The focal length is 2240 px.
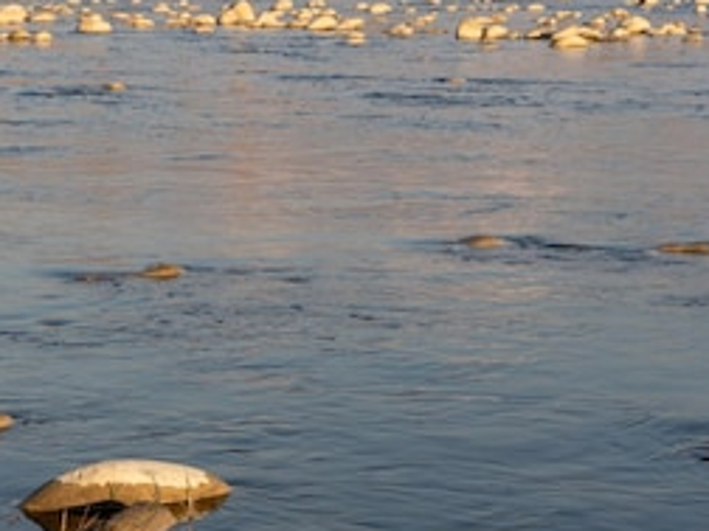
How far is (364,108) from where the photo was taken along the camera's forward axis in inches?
775

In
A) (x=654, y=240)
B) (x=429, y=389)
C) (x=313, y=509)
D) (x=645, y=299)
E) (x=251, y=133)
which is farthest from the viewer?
(x=251, y=133)

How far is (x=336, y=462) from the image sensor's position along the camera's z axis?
281 inches

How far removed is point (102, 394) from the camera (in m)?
8.06

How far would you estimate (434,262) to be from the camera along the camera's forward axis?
11.1m

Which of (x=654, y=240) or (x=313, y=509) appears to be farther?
(x=654, y=240)

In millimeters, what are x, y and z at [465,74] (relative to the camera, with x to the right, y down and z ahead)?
(1164, -2010, 23638)

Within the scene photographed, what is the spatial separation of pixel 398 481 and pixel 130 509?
36.7 inches

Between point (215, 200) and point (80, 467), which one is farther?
point (215, 200)

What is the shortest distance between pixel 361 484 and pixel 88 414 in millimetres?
1296

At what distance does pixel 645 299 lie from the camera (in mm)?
10074

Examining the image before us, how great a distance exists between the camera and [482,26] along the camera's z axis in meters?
30.8

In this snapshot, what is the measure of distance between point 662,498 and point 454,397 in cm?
141

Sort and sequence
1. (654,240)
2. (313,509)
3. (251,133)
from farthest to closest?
1. (251,133)
2. (654,240)
3. (313,509)

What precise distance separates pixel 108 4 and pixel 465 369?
3450cm

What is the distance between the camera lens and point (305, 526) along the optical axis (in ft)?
21.1

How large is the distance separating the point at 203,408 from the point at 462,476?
1.24 m

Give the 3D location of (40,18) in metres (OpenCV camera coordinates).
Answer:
(-4.95, -3.91, 35.08)

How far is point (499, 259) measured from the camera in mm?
11154

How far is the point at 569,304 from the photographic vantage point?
989cm

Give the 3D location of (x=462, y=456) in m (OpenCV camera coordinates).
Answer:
(0.34, 0.61, 7.23)

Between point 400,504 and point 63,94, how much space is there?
14.9 m

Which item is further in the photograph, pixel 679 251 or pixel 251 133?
pixel 251 133
